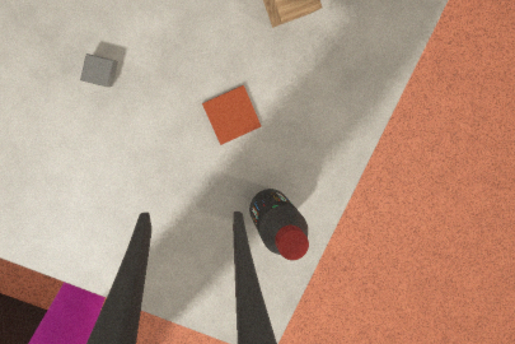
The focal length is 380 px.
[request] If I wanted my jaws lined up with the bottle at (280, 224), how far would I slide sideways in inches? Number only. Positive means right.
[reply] 2.8
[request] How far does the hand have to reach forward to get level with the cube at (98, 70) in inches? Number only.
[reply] 10.2
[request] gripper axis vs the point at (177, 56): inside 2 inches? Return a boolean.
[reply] false
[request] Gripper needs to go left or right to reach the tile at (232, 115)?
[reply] right
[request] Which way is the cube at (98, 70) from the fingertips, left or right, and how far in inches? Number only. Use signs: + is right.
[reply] -4.5
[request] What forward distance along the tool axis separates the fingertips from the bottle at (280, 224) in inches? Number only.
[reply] 5.7
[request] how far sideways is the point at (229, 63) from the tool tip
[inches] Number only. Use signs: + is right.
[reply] 1.0
